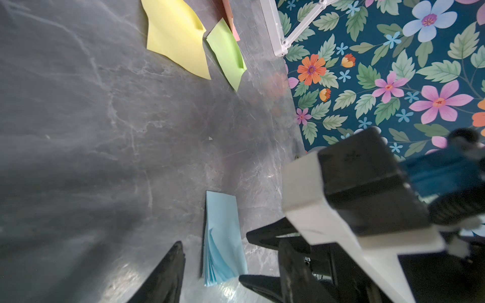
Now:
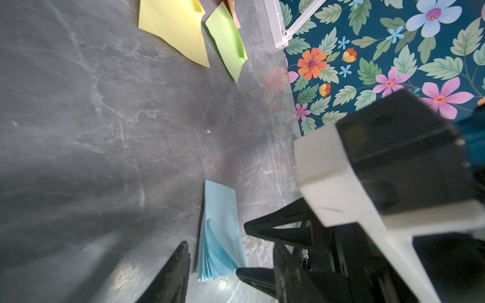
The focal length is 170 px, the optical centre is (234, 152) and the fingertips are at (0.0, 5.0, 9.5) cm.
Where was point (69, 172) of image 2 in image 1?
[89, 177]
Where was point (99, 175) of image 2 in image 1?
[114, 179]
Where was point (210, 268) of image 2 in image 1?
[214, 274]
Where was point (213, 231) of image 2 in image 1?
[215, 241]
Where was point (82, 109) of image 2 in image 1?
[100, 123]
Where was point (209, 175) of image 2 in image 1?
[210, 179]
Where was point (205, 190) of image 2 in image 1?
[207, 200]
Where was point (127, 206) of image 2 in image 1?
[137, 206]
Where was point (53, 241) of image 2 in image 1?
[77, 235]
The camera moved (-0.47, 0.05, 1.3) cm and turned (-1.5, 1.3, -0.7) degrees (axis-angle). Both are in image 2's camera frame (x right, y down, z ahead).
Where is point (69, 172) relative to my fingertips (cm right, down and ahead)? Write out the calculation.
Match in image 1: (89, 177)
Lens distortion: small, but non-square pixels can throw off triangulation
Depth ≈ 8.4 cm
Right of the camera = (x - centre x) × depth / focal length = (69 - 234) × 8.4 / 170 = -8.2 cm
Down from the camera = (y - centre y) × depth / focal length = (172 - 152) × 8.4 / 170 = 1.0 cm
From the fingertips = (right, down, depth) - fingertips = (-8.2, 1.0, 8.4) - (0.0, 5.0, 9.5) = (-8.2, -4.0, -1.1) cm
Between the fingers? no
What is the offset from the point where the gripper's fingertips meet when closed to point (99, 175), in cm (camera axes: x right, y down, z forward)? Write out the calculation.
Match in image 1: (114, 179)
Lens distortion: small
Corrected for the turn = (114, 179) rotated by (1.5, -1.3, 0.7) degrees = (108, 173)
Disparity in x = 108 - 99 = 9 px, too small to triangulate
Depth ≈ 9.4 cm
Right of the camera = (x - centre x) × depth / focal length = (99 - 234) × 9.4 / 170 = -7.5 cm
Down from the camera = (y - centre y) × depth / focal length = (175 - 152) × 9.4 / 170 = 1.3 cm
From the fingertips = (right, down, depth) - fingertips = (-7.5, 1.3, 9.4) - (0.0, 5.0, 9.5) = (-7.5, -3.7, -0.1) cm
Between the fingers? no
